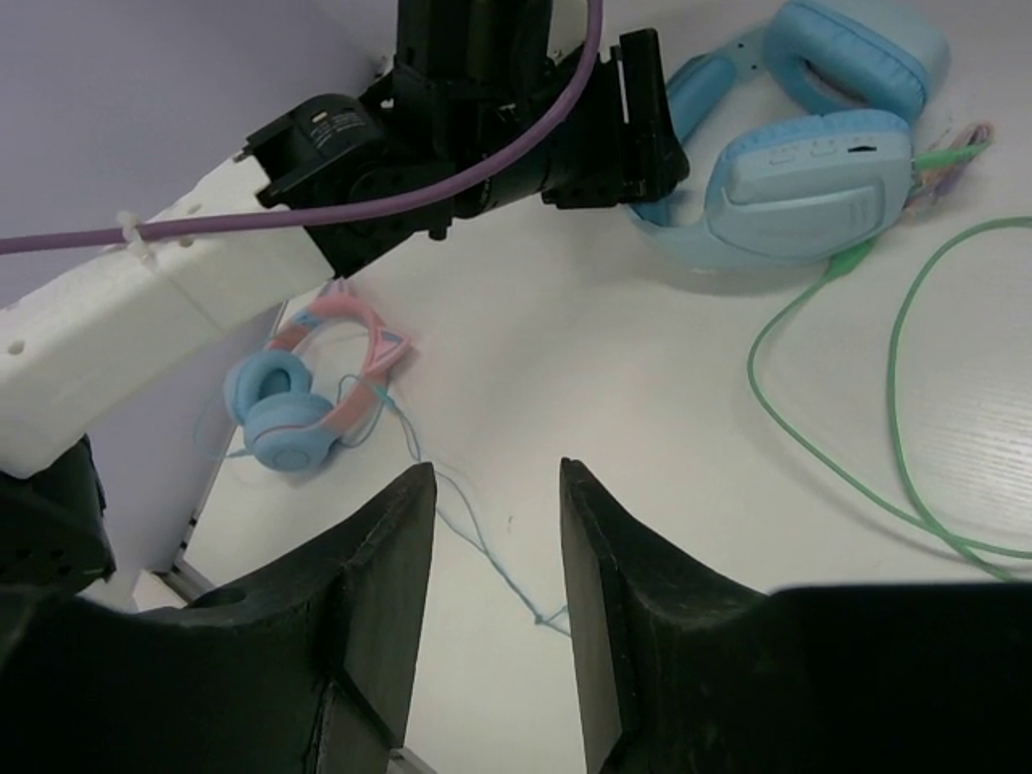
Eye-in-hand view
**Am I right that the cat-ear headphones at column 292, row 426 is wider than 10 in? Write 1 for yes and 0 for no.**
0

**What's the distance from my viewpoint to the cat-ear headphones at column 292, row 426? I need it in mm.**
About 587 mm

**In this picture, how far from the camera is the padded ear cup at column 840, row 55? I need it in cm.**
About 35.7 cm

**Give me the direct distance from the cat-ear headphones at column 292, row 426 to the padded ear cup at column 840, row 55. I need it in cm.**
About 50.5 cm

